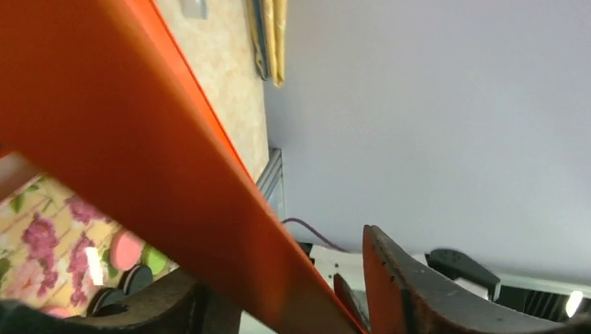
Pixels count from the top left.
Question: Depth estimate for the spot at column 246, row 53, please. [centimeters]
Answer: The camera is 70.5 cm from the spot at column 246, row 53.

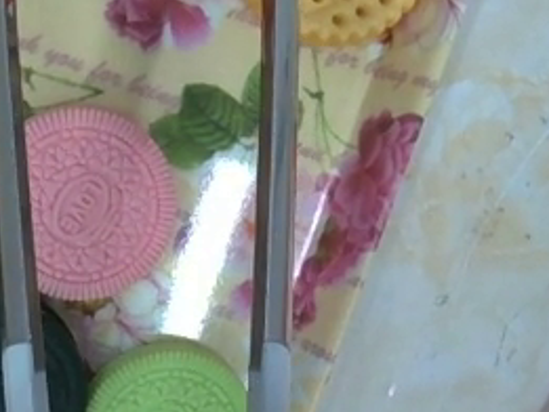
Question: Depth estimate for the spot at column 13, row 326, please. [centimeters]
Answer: The camera is 13.4 cm from the spot at column 13, row 326.

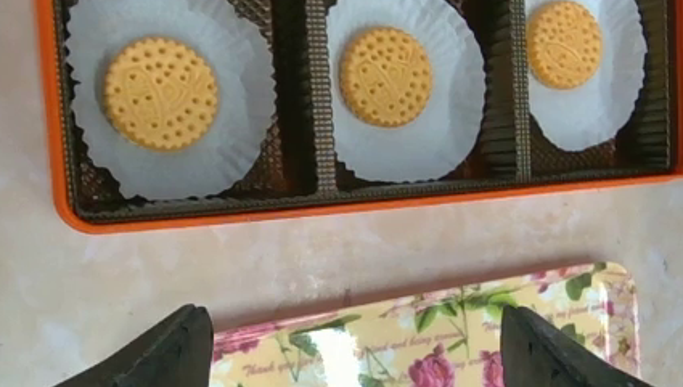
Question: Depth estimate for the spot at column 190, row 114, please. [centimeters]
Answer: The camera is 30.3 cm from the spot at column 190, row 114.

